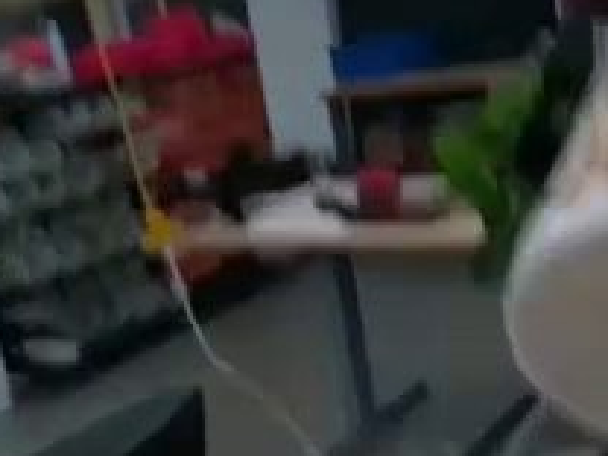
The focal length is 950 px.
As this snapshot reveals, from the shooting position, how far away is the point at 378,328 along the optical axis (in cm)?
430.5

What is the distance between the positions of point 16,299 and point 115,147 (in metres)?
0.82

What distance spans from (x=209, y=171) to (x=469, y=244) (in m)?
1.01

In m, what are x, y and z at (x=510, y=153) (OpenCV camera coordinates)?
(0.122, -0.044, 0.547)

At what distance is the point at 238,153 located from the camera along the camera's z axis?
10.246ft

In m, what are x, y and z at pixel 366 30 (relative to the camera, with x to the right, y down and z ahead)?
(0.372, -1.109, 5.406)

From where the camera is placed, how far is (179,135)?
188.78 inches

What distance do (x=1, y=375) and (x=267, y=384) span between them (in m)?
1.09

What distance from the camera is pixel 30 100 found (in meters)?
4.28

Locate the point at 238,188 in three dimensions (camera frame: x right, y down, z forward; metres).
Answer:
(-0.192, -0.121, 3.037)

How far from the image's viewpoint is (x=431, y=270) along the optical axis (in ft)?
16.66

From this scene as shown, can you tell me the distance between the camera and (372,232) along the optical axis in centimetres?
263.5

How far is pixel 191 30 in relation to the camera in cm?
493.3

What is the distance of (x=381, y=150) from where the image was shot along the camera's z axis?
5406 mm

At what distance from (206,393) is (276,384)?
0.29 metres

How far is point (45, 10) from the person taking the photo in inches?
236.62
